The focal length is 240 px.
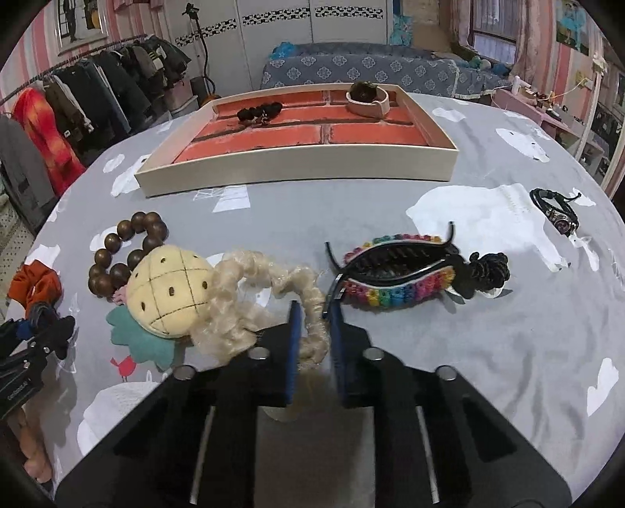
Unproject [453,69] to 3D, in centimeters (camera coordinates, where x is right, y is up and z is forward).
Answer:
(95.4, 120.4, 107.4)

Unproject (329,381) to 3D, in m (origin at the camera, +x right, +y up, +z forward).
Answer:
(0.009, -0.066, 0.108)

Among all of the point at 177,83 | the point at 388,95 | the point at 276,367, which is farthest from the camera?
the point at 177,83

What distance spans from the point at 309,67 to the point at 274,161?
1367 mm

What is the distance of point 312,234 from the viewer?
6.71 inches

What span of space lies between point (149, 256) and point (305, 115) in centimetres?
29.1

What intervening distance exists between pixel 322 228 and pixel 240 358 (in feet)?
0.390

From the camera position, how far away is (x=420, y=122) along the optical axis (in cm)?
25.1

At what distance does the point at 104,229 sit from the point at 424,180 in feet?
1.149

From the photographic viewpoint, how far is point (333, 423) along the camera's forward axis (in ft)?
0.305

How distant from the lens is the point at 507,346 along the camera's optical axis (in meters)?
0.099

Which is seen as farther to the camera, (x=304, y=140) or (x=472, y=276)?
(x=304, y=140)

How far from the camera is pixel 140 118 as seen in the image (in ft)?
4.588

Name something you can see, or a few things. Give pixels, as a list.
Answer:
- blond curly scrunchie (274, 297)

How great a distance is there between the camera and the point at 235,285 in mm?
112

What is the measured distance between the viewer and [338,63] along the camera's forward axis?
3.678 feet

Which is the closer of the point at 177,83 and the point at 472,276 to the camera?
the point at 472,276

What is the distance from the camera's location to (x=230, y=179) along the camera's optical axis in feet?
0.705
